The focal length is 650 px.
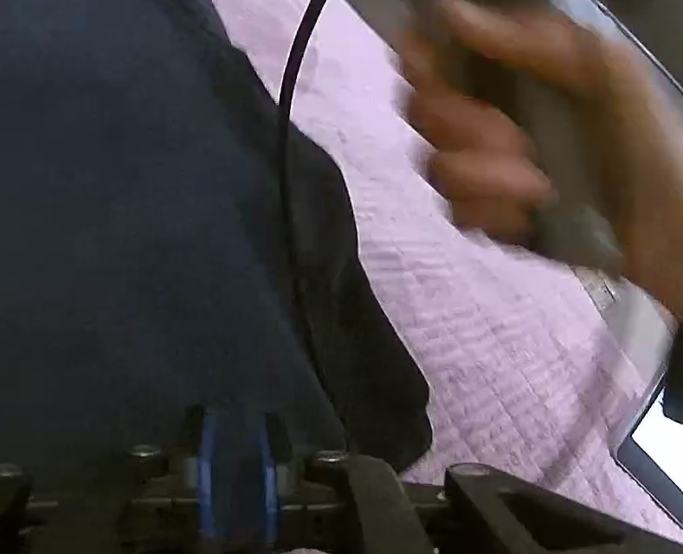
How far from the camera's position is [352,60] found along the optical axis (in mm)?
651

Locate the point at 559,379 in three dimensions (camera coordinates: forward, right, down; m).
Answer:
(0.444, 0.158, 0.073)

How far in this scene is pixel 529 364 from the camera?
42.1 cm

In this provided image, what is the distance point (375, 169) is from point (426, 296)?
0.128 metres

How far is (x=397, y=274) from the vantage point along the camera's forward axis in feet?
1.243

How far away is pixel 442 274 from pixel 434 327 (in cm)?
6.8

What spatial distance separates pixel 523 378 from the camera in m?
0.402

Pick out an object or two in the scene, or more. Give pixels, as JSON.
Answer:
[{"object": "dark navy garment", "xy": [31, 175]}]

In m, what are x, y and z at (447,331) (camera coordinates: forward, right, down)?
(0.372, 0.061, 0.031)

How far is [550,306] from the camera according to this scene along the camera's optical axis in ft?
1.768

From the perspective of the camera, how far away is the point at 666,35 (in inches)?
64.86

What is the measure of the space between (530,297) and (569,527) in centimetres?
44.9

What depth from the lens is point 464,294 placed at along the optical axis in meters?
0.422

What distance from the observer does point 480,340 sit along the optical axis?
15.60 inches
